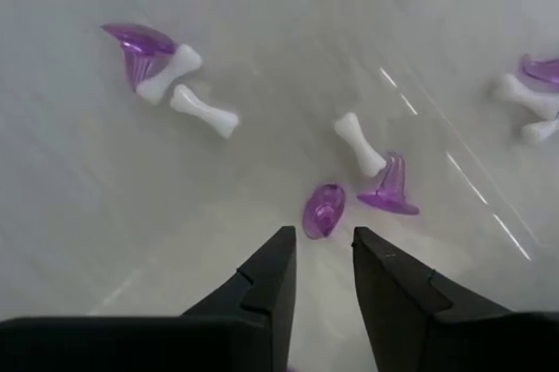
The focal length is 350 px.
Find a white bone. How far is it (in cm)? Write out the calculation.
Pixel: (347, 127)
Opposite edges: (342, 118), (377, 172)
Apparent size = √((377 − 342)² + (172 − 118)²) = 64 px
Actual size ≈ 2.5 cm
Distance = focal length × actual size / apparent size = 350 × 2.5 / 64 = 13.7 cm
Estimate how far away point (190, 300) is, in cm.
15.1
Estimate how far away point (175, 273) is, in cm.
14.7
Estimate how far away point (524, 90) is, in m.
0.123
